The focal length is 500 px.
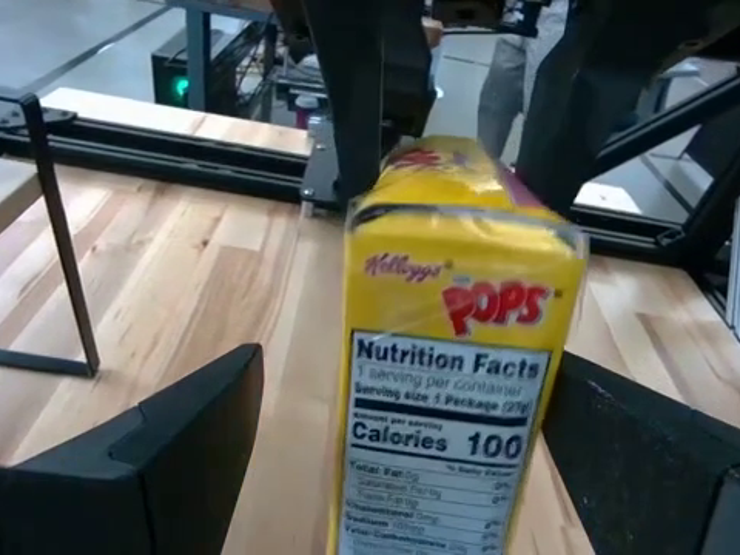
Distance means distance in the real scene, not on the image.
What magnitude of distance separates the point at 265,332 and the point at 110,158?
275 mm

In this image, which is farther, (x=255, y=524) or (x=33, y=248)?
(x=33, y=248)

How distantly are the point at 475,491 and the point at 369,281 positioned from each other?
0.05m

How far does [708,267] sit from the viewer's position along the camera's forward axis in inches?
21.25

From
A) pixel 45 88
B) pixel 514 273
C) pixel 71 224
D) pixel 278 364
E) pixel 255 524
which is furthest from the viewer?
pixel 45 88

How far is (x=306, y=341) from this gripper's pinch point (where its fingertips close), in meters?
0.27

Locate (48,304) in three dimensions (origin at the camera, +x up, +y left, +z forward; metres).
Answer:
(-0.020, 0.232, 0.352)

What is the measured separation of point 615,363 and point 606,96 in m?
0.35

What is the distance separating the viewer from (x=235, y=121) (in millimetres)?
634

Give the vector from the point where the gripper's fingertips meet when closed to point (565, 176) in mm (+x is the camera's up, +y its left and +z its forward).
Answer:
(43, -38, 8)

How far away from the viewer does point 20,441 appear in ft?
0.89

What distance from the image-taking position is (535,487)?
310mm

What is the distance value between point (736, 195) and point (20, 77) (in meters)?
3.29

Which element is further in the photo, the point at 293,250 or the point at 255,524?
the point at 293,250

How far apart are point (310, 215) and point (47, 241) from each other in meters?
0.23

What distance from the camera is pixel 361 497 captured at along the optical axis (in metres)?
0.10

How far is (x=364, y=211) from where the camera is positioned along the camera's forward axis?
87mm

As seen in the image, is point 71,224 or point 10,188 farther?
point 71,224

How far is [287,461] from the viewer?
29.3 cm

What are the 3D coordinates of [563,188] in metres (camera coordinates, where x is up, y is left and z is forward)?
(0.021, -0.045, 0.118)

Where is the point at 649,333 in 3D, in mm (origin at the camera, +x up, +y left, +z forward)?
(-51, -252, 452)

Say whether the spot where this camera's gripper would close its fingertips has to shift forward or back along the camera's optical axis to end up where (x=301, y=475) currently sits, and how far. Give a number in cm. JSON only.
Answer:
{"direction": "forward", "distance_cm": 17.9}

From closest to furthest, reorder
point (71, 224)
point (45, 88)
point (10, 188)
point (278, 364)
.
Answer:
point (10, 188), point (278, 364), point (71, 224), point (45, 88)

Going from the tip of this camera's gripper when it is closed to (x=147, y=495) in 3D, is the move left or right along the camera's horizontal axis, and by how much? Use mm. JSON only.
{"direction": "left", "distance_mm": 34}

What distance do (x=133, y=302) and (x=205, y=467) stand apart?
1.091 feet

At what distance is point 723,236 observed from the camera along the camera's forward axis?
1.702 feet

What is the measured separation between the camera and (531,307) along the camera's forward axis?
3.30 inches
